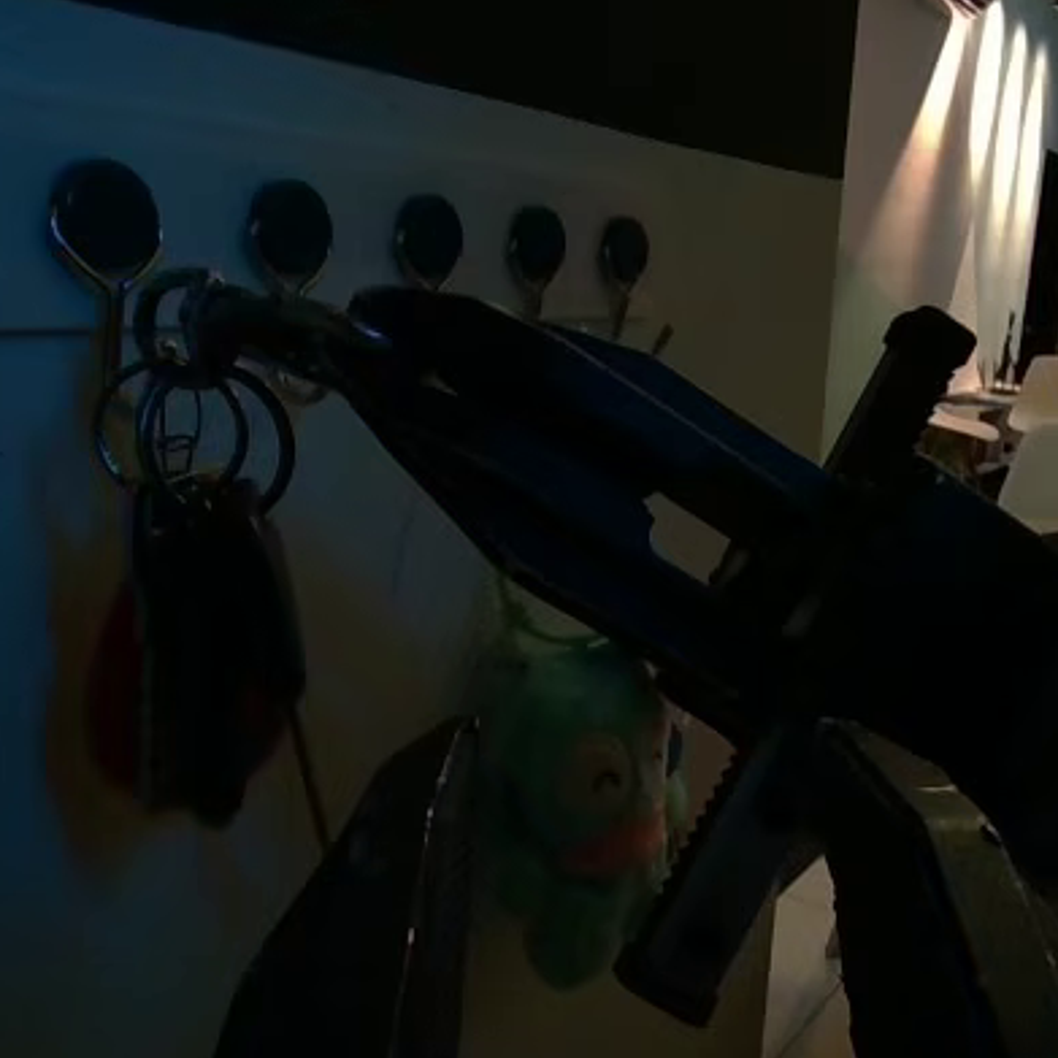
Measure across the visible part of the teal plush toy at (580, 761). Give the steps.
Actual size ≈ 10.1 cm
Edges: (580, 639), (580, 983)
Size in pixels = 983 - 639 = 344 px
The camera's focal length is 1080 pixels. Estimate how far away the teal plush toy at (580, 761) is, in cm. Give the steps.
Depth = focal length * actual size / size in pixels = 1080 * 10.1 / 344 = 31.7 cm
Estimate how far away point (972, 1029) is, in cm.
7.1
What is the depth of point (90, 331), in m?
0.196
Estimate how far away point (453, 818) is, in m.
0.095
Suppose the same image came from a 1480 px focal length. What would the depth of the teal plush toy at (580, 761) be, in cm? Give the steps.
Depth = focal length * actual size / size in pixels = 1480 * 10.1 / 344 = 43.5 cm
